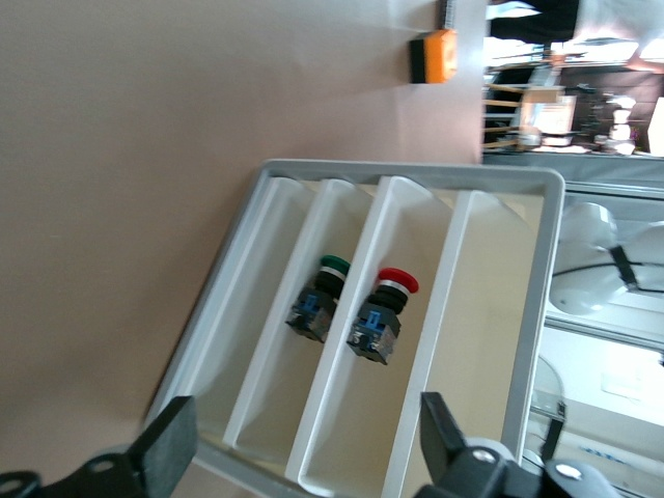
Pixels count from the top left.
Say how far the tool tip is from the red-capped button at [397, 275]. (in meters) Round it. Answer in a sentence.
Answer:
Measured at the fingertips, my distance to the red-capped button at [397, 275] is 0.20 m.
